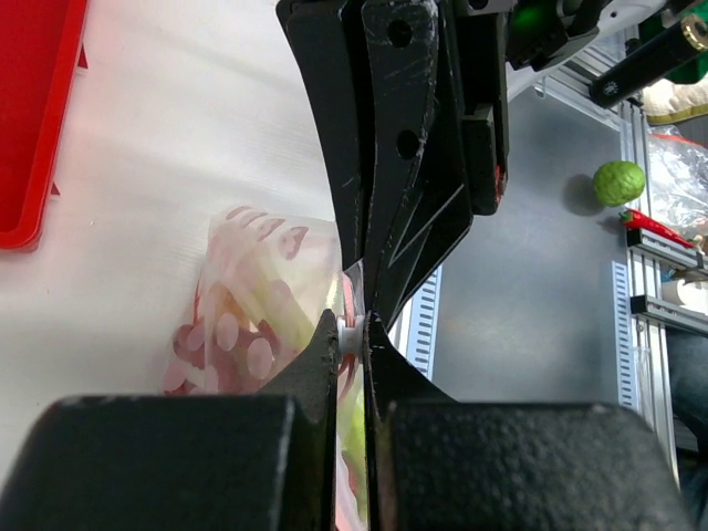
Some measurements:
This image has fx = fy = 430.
point (x=167, y=73) depth: 48.9 cm.
point (x=663, y=84) rearward offset from point (x=137, y=387): 111.7 cm.
direct distance point (x=302, y=147)–point (x=685, y=410): 81.5 cm.
depth reading for point (x=214, y=190): 47.9 cm.
point (x=378, y=232) ↔ point (x=663, y=84) distance: 185.2 cm.
point (x=378, y=232) depth estimate: 15.7 cm.
depth to point (x=302, y=147): 54.0 cm.
depth at point (x=685, y=410): 77.7 cm.
